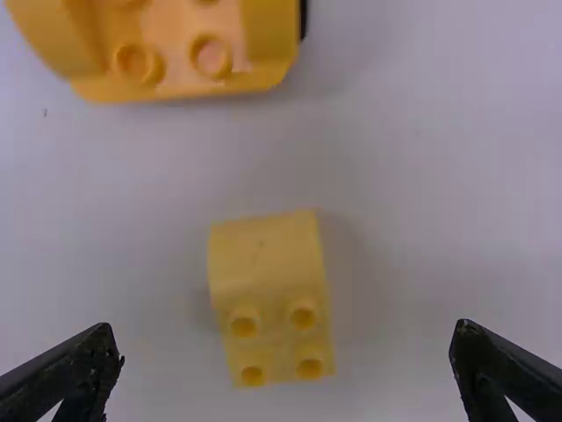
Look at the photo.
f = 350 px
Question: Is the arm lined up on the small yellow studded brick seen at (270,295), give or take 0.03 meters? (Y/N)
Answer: Y

